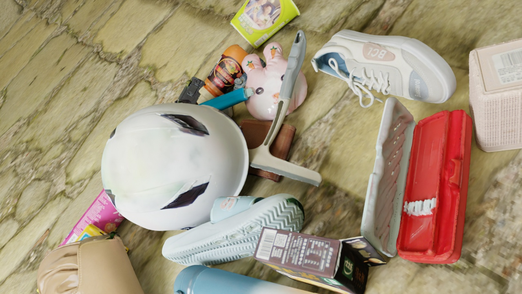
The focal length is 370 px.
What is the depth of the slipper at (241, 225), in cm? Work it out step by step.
Edge pixels: (161, 248), (304, 212)
Physical span across the line of sight ≈ 22.0 cm
Apparent span = √((304 − 161)² + (248 − 212)²) = 147 px
Depth = focal length × physical span / apparent span = 370 × 22.0 / 147 = 55.4 cm
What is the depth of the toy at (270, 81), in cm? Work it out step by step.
Edge pixels: (272, 42), (272, 120)
Physical span across the line of sight ≈ 14.7 cm
Apparent span = 120 − 42 = 78 px
Depth = focal length × physical span / apparent span = 370 × 14.7 / 78 = 69.7 cm
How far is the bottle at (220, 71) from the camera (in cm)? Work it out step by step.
Edge pixels: (237, 44), (198, 103)
Physical span across the line of sight ≈ 15.0 cm
Apparent span = √((237 − 198)² + (103 − 44)²) = 71 px
Depth = focal length × physical span / apparent span = 370 × 15.0 / 71 = 78.2 cm
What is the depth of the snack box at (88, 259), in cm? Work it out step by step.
Edge pixels: (37, 275), (136, 276)
Physical span across the line of sight ≈ 17.9 cm
Apparent span = √((136 − 37)² + (276 − 275)²) = 99 px
Depth = focal length × physical span / apparent span = 370 × 17.9 / 99 = 66.9 cm
